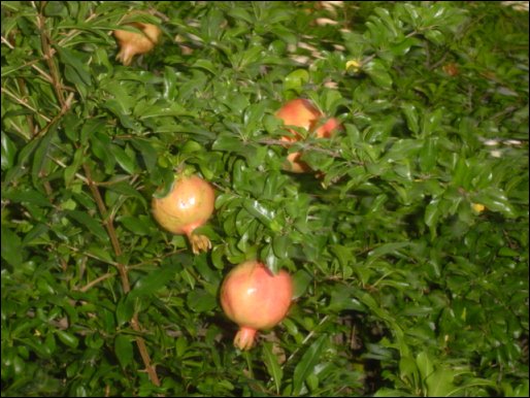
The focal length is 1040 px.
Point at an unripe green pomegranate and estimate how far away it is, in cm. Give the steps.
Location: (187, 209)
Endpoints: (183, 175), (194, 253)
Size in the image = √((194 − 183)² + (253 − 175)²) = 79 px
Physical size ≈ 8.3 cm
Depth = focal length × physical size / size in the image = 1040 × 8.3 / 79 = 109.3 cm
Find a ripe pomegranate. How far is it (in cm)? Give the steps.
Location: (255, 299)
Endpoints: (239, 349), (265, 266)
Size in the image = √((265 − 239)² + (349 − 266)²) = 87 px
Physical size ≈ 9.4 cm
Depth = focal length × physical size / size in the image = 1040 × 9.4 / 87 = 112.4 cm
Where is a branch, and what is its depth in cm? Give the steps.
Location: (122, 272)
Endpoints: (85, 163), (157, 386)
Size in the image = √((157 − 85)² + (386 − 163)²) = 234 px
Physical size ≈ 26.7 cm
Depth = focal length × physical size / size in the image = 1040 × 26.7 / 234 = 118.7 cm
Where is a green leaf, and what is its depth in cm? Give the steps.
Location: (308, 363)
Endpoints: (293, 394), (325, 335)
Size in the image = √((325 − 293)² + (394 − 335)²) = 67 px
Physical size ≈ 7.3 cm
Depth = focal length × physical size / size in the image = 1040 × 7.3 / 67 = 113.3 cm
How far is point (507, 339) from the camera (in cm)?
129.2
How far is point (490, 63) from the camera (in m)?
1.528
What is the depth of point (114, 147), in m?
1.037
